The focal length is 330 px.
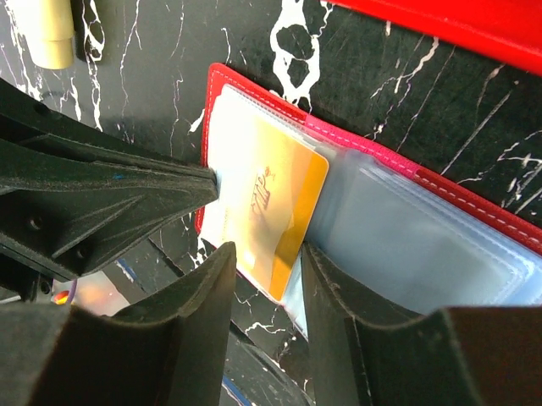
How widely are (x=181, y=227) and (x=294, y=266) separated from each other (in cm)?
10.3

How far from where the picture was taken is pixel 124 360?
4.5 centimetres

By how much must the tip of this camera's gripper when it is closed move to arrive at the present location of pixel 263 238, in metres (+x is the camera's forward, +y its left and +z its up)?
(0.013, 0.002, 0.004)

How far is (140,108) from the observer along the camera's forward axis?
20.7cm

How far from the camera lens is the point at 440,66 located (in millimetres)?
95

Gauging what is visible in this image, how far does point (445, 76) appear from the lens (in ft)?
0.312

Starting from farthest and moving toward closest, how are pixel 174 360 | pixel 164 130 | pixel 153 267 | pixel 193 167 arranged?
pixel 153 267 → pixel 164 130 → pixel 193 167 → pixel 174 360

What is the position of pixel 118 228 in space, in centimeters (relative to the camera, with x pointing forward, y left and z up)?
(16.5, 7.6, -1.1)

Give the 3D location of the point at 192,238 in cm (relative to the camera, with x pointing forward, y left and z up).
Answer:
(22.4, 5.3, -2.1)

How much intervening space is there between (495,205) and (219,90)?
120mm

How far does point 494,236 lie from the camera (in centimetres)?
9.9

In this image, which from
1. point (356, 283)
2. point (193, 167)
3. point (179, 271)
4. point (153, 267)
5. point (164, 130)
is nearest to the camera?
point (356, 283)

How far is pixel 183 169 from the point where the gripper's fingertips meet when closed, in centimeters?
5.9

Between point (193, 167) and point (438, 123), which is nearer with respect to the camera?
point (438, 123)

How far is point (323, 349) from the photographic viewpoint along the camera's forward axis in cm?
9.0

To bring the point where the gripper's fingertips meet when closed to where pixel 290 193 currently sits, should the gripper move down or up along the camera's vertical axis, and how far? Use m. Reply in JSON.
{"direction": "up", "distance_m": 0.025}

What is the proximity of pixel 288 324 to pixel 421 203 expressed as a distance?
11.2 centimetres

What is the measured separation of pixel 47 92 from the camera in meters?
0.298

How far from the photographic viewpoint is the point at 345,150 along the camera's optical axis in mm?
122

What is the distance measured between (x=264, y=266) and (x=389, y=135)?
0.090 metres

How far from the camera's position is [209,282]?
9.5cm

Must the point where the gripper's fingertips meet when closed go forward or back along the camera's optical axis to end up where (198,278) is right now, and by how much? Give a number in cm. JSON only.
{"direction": "back", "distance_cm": 5.0}

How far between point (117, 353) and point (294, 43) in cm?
11.6

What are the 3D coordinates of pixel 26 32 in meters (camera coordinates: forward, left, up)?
(0.208, 0.155, 0.110)

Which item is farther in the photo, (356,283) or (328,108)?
(328,108)

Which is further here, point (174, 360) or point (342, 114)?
point (342, 114)

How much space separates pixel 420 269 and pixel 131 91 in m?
0.191
